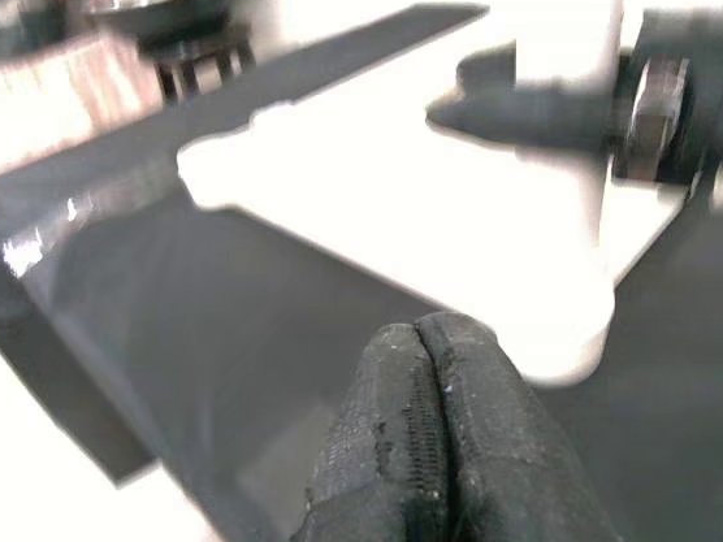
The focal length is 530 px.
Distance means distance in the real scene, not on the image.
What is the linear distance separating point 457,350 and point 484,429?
0.02m

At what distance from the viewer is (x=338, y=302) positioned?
348mm

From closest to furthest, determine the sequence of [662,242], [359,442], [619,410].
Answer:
[359,442] < [619,410] < [662,242]

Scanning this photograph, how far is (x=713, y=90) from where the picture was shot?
0.531ft

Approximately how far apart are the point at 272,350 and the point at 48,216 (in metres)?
0.34

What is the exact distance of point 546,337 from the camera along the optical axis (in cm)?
26.2

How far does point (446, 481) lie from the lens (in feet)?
0.21

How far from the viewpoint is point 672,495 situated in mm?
213

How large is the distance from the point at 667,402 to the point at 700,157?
4.90 inches

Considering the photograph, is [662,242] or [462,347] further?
[662,242]

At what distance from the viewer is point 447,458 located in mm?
66

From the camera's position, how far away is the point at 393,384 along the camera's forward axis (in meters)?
0.07

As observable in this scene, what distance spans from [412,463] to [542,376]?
21.8 cm

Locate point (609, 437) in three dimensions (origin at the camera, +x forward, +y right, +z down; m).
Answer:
(0.234, 0.110, 0.074)

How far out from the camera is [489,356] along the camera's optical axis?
7.8 cm

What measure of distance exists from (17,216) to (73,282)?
179 millimetres

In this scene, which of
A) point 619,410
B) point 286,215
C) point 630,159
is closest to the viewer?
point 630,159

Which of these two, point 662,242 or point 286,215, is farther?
point 286,215

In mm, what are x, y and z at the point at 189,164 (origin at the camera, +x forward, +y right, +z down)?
(528, -167, -102)

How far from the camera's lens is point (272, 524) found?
0.796 feet

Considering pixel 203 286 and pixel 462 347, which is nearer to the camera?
pixel 462 347

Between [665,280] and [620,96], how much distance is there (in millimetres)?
158

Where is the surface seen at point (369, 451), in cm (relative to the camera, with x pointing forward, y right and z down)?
(6.2, 0.1, 2.1)
